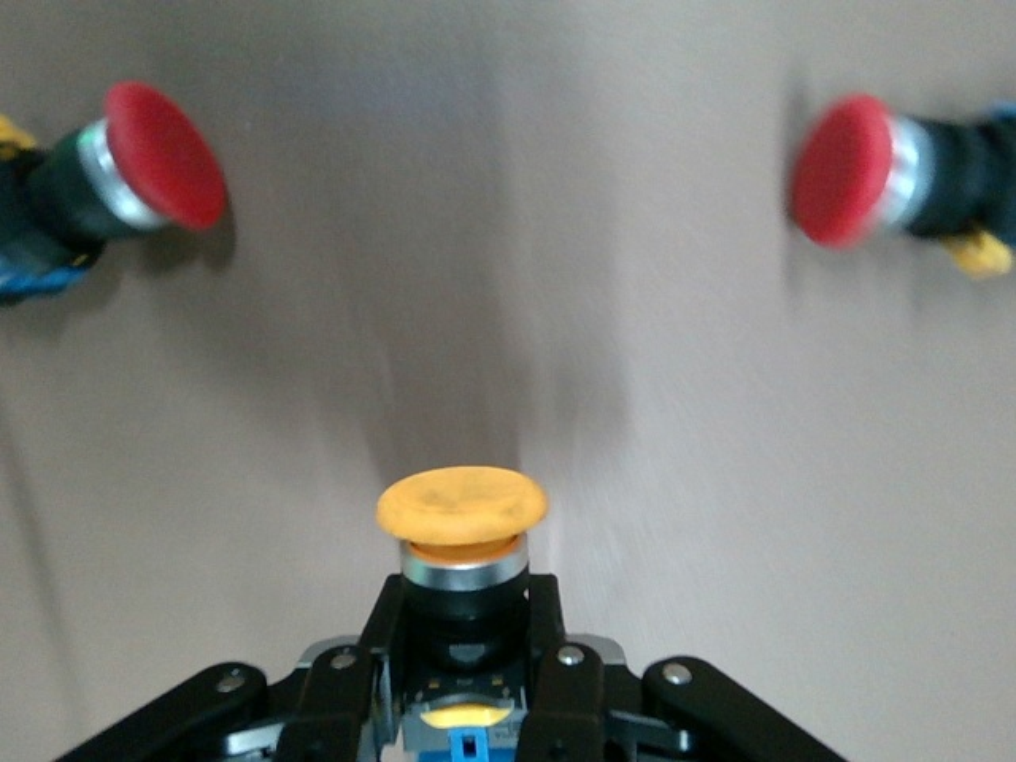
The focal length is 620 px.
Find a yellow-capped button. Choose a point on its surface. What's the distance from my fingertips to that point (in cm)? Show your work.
Where the fingertips would meet: pixel (471, 607), depth: about 16.4 cm
Yellow-capped button: pixel (461, 504), depth: about 13.2 cm
Ahead = object depth - fingertip depth = 13.2 - 16.4 = -3.2 cm
Right of the fingertips: about 0.0 cm
Down from the fingertips: about -3.4 cm
Distance = sqrt(ahead^2 + right^2 + down^2) = sqrt((-3.2)^2 + 0.0^2 + (-3.4)^2) = 4.7 cm
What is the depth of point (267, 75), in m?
0.18
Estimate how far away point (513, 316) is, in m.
0.19
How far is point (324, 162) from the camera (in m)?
0.18
